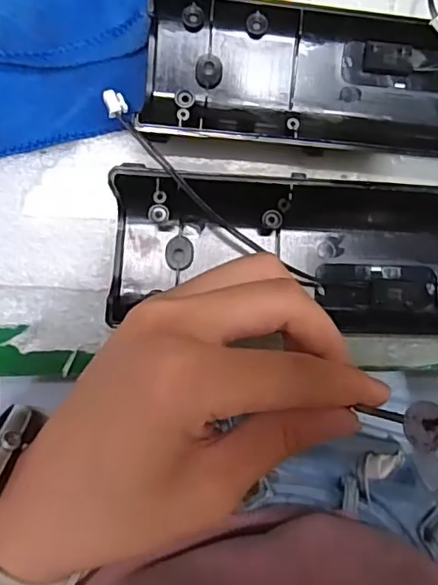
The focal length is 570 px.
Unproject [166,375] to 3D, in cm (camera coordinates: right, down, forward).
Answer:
(-1.4, 2.2, 17.1)

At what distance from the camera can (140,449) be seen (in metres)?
0.17

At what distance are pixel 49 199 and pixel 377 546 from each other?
0.824 feet

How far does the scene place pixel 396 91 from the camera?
0.27 metres

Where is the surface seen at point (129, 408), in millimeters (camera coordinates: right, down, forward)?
(-25, 32, 175)

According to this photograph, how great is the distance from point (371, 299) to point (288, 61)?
0.12 m

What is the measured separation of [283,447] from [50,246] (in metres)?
0.14

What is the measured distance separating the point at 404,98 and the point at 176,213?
0.417 ft

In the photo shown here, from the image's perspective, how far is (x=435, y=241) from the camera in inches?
10.92

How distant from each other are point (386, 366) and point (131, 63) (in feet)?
0.64

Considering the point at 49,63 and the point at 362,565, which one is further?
the point at 362,565

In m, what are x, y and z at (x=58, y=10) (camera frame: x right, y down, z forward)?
(-0.075, -0.132, 0.260)

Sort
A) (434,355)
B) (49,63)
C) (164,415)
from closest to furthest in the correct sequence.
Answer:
(164,415) < (49,63) < (434,355)

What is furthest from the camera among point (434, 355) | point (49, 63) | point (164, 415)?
point (434, 355)

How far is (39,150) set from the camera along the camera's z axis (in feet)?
0.88

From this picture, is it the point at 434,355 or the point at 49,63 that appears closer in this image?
the point at 49,63

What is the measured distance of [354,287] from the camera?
0.896ft

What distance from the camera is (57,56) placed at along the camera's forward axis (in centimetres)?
25.8

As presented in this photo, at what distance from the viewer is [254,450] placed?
0.652 ft

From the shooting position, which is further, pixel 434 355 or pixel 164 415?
pixel 434 355

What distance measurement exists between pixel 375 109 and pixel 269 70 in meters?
0.06

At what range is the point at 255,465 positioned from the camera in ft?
0.65

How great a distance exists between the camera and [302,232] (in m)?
0.27
